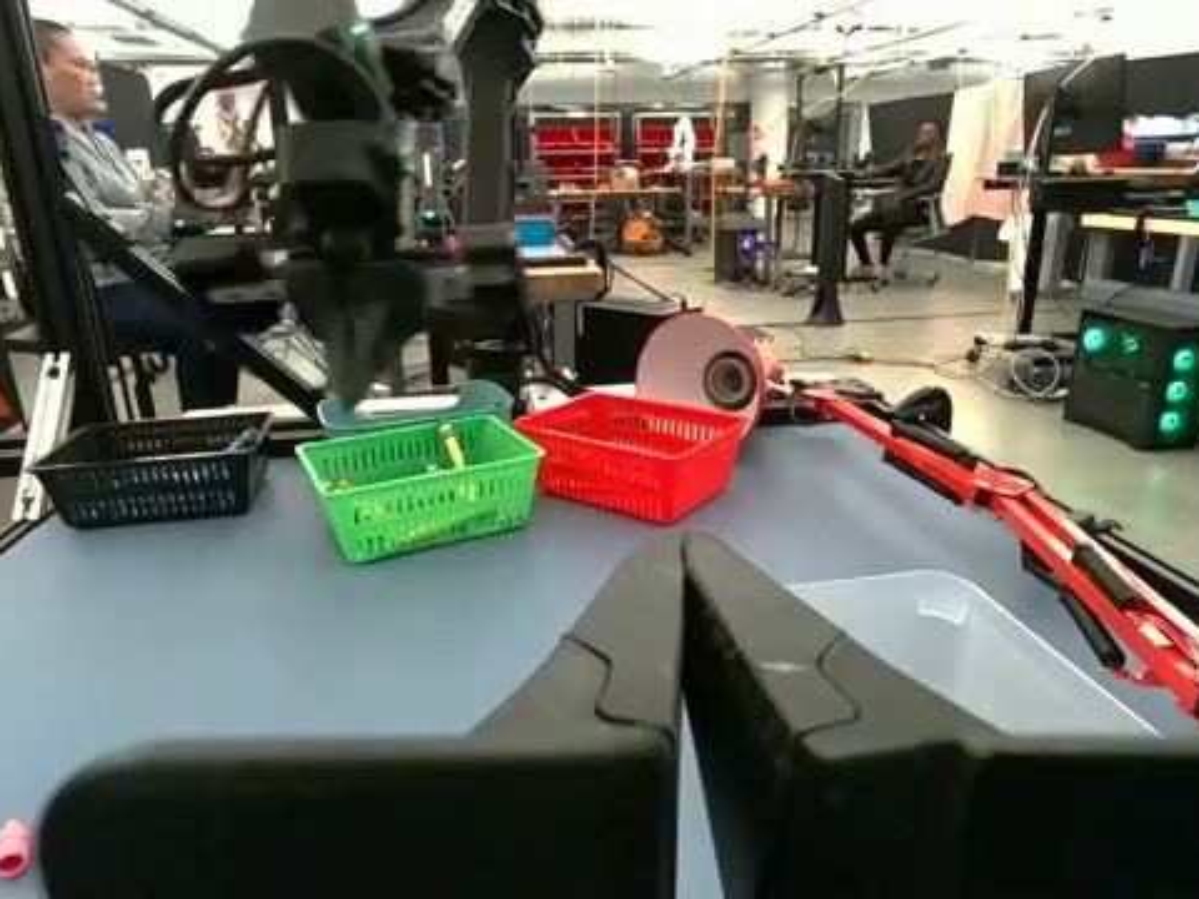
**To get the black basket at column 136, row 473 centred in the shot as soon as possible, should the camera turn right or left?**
left

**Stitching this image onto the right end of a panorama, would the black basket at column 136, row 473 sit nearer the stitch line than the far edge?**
yes

